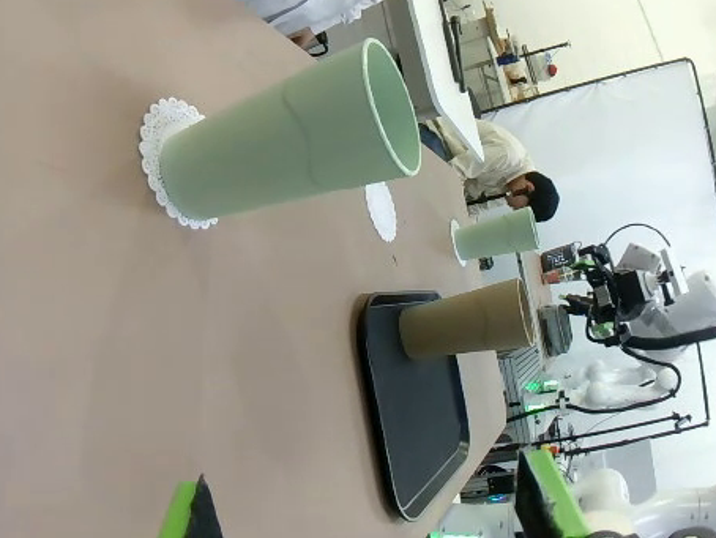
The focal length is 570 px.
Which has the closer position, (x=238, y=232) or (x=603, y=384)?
(x=238, y=232)

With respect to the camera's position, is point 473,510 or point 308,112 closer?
point 308,112

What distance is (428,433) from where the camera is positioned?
722 mm

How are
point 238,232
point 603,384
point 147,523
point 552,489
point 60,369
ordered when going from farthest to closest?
point 603,384 > point 238,232 > point 147,523 > point 60,369 > point 552,489

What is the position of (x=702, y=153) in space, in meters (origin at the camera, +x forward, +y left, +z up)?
(3.211, -2.244, 0.751)

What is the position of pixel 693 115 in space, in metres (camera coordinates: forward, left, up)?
(3.201, -2.185, 1.001)

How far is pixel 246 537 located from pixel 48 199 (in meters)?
0.256

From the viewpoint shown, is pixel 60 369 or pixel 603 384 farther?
pixel 603 384

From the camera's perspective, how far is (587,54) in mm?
4470

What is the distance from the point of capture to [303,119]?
31.2 centimetres

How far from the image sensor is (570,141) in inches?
137.09

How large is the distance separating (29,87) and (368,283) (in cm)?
45.2

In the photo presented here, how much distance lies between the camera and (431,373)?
0.784 meters

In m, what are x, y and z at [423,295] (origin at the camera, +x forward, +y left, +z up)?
(0.803, -0.092, -0.038)

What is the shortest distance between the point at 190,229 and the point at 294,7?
0.558m

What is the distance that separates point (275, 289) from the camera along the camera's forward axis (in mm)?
472

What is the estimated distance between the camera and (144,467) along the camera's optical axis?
11.75 inches

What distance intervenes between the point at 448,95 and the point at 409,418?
1083 millimetres

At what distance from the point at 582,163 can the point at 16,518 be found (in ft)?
12.208

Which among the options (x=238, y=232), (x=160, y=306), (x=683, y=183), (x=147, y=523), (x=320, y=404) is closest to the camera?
(x=147, y=523)

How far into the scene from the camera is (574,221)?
11.536 feet

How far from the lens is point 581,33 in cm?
449.0

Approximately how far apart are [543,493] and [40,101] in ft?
1.017
